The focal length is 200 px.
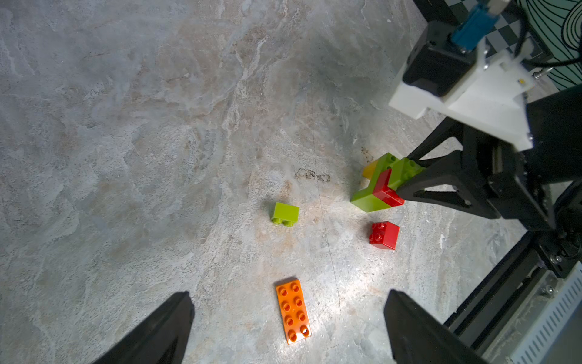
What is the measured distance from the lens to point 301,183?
11.98 inches

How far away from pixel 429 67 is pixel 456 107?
0.034 m

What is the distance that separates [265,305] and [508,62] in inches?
12.04

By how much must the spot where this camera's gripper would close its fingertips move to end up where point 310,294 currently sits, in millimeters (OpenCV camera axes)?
(31, 86, 179)

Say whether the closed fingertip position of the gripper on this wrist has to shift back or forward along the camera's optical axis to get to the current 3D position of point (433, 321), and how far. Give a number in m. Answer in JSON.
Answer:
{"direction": "back", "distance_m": 0.023}

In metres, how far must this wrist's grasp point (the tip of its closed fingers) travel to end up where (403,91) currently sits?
0.160

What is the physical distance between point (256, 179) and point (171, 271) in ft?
0.493

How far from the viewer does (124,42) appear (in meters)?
0.300

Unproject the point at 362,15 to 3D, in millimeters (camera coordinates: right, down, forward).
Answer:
(149, -314, 403)

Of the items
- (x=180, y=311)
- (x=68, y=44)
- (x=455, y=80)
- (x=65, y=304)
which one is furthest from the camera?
(x=68, y=44)

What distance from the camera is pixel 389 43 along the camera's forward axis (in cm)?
40.0

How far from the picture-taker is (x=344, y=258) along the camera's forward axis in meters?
0.293

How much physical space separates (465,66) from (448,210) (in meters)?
0.286

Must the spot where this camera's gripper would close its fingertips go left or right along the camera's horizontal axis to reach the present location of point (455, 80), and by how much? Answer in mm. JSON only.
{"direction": "right", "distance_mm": 112}

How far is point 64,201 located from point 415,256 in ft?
1.562

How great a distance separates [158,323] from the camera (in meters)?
0.074

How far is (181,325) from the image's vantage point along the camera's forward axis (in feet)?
0.283

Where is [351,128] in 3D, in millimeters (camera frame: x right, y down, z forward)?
(107, -89, 342)

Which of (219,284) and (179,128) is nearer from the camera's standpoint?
(219,284)

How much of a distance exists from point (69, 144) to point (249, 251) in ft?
0.851

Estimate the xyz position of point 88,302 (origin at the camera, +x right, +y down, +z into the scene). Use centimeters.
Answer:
(-22.3, 12.3, 22.7)

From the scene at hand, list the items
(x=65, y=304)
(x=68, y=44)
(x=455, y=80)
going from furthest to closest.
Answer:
(x=68, y=44) → (x=65, y=304) → (x=455, y=80)

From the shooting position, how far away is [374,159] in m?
0.336

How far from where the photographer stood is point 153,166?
27.0 centimetres

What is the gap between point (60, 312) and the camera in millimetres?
221

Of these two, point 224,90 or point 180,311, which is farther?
point 224,90

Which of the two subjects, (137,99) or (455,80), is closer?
(455,80)
